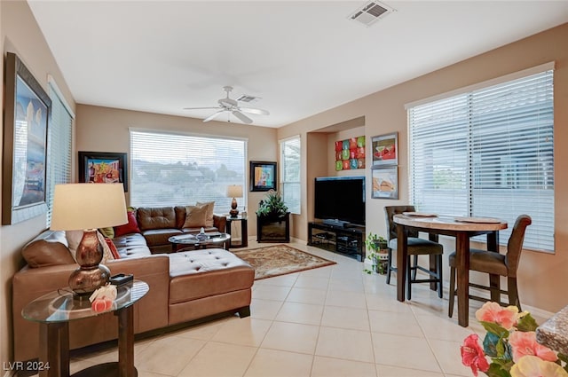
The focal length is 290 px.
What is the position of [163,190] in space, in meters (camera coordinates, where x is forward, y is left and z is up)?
(5.54, 2.33, -0.03)

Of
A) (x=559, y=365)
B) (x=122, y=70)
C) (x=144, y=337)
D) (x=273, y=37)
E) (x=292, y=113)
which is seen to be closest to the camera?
(x=559, y=365)

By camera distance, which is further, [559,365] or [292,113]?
[292,113]

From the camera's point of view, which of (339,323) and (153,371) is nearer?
(153,371)

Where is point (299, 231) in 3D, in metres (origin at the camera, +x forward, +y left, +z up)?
(6.16, -0.33, -0.92)

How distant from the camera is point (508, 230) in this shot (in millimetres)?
2904

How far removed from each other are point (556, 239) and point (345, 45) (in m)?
2.63

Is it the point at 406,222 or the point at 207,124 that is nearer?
the point at 406,222

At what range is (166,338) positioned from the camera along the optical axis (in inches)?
90.8

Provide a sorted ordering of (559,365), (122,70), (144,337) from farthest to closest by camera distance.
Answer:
(122,70) → (144,337) → (559,365)

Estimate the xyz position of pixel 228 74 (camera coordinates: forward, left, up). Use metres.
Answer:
(3.56, 0.69, 1.43)

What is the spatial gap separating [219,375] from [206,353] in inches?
11.6

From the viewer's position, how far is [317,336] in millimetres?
2328

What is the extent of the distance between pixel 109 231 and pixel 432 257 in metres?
4.35

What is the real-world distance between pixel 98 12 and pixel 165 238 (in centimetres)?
321

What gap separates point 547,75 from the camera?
262 cm

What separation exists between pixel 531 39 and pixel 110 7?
374cm

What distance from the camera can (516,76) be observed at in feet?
9.16

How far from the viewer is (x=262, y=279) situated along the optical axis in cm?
371

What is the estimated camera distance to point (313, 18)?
2.38 meters

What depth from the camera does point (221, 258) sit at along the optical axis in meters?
2.98

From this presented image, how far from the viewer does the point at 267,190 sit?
21.7ft

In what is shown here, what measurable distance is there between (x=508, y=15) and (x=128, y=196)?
5.71 m
